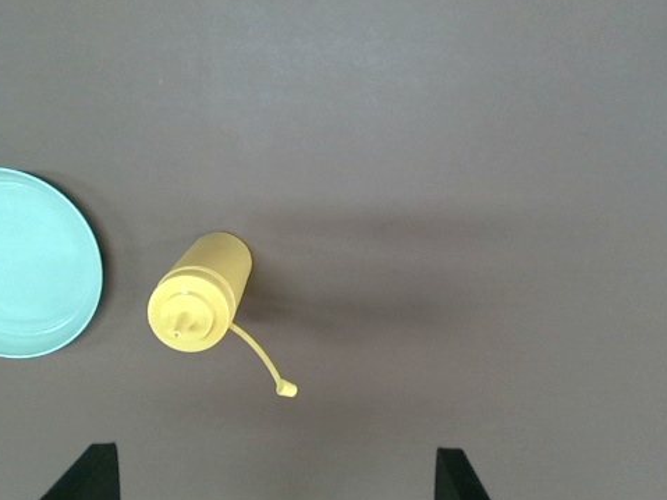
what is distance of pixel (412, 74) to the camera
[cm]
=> ~51.9 cm
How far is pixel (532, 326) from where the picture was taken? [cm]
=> ~57.9 cm
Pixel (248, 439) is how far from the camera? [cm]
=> ~60.7 cm
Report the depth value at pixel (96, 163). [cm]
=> ~53.4 cm
